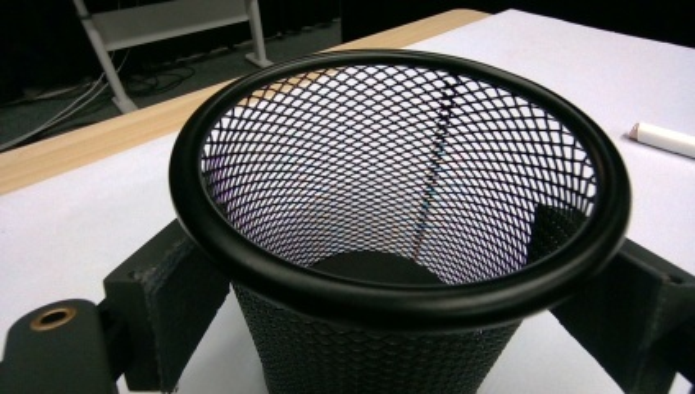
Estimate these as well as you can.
### What's the distance from my viewpoint to the point at column 81, row 245? (Unit: centimeters) Spell it out.
Eighteen centimetres.

### If you measured straight from the point at column 241, row 64 to the point at column 17, row 168 with a ruler, what would you get? (Unit: centimeters) Spell it out.
One hundred ninety-five centimetres.

### Estimate how far from the lens the point at column 84, row 288 is. (Unit: centimeters) Spell it out.
Sixteen centimetres.

### Give me the range from the camera to the point at column 17, row 76. (Unit: centimeters) Spell it out.
One hundred fifty-eight centimetres.

### Estimate the depth separation of the point at column 17, row 168 relative to the point at column 225, row 345. (Unit: centimeters) Spell it out.
Nine centimetres.

### Quick one: depth of the point at column 241, row 64? (Unit: centimeters) Spell it out.
Two hundred centimetres.

### Distance from the point at column 225, row 345 to the point at column 84, row 288? (Unit: centimeters) Spell it out.
Eight centimetres.

